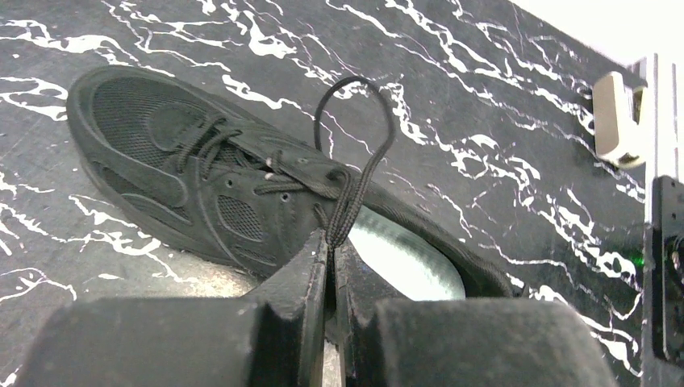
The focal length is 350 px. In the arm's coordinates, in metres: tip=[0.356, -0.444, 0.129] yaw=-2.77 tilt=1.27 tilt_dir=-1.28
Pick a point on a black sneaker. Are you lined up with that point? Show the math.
Black sneaker: pixel (222, 185)
Going straight down, the gripper lands at: (292, 277)
Gap right in the image ≈ -0.049 m
Gap up in the image ≈ 0.031 m
Image right, in the arm's axes = (cos(yaw), sin(yaw)) = (cos(-2.77), sin(-2.77)) = (-0.932, -0.363)
Image up, in the arm's axes = (-sin(yaw), cos(yaw)) = (0.363, -0.932)
Move = gap right × image right + gap up × image up = -0.049 × (-0.932, -0.363) + 0.031 × (0.363, -0.932) = (0.057, -0.011) m
Goal = tip + move = (0.356, -0.444) + (0.057, -0.011) = (0.413, -0.455) m
Distance to move = √(0.057² + (-0.011)²) = 0.058 m
Lined up (within 0.02 m)? 0.058 ≥ 0.02, so no
